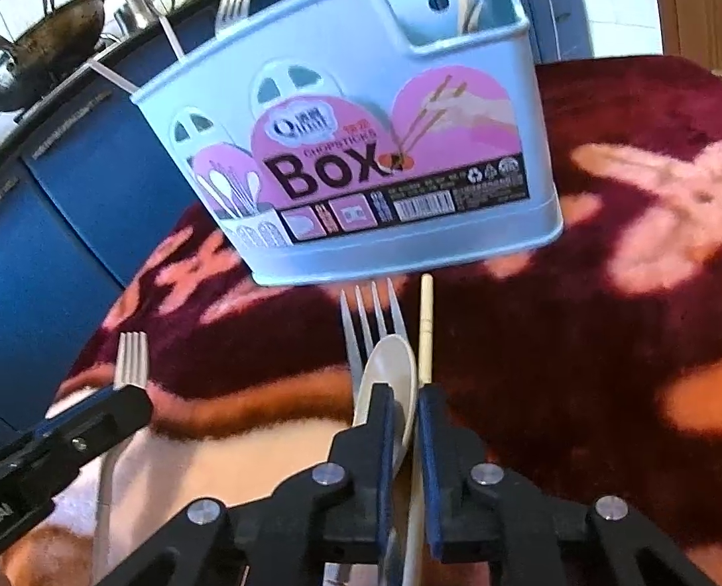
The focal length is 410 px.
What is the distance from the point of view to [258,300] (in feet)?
0.78

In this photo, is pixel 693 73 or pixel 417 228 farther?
pixel 693 73

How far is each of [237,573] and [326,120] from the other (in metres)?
0.16

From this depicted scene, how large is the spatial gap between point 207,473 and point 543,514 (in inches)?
5.66

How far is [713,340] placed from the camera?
10.3 cm

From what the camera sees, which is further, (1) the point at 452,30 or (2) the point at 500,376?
(1) the point at 452,30

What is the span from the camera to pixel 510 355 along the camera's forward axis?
0.14 meters

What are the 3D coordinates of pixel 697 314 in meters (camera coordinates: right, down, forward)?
(0.126, 0.008, 0.114)

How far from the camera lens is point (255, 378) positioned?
0.613 feet

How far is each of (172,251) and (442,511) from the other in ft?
1.18

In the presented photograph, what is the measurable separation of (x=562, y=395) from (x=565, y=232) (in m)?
0.09

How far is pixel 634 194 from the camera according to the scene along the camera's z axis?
174mm

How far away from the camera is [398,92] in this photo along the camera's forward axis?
142mm

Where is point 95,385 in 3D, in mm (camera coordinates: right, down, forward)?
(-193, 65, 242)

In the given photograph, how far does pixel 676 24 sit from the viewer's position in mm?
805

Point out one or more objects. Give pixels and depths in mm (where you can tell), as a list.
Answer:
- box [362,112]: 151 mm
- metal fork [354,350]: 172 mm
- maroon plush blanket [700,298]: 118 mm
- beige spoon [388,364]
- wooden chopstick [426,324]: 156 mm

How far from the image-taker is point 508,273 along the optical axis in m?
0.17

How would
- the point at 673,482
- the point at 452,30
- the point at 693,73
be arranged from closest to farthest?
the point at 673,482 < the point at 452,30 < the point at 693,73
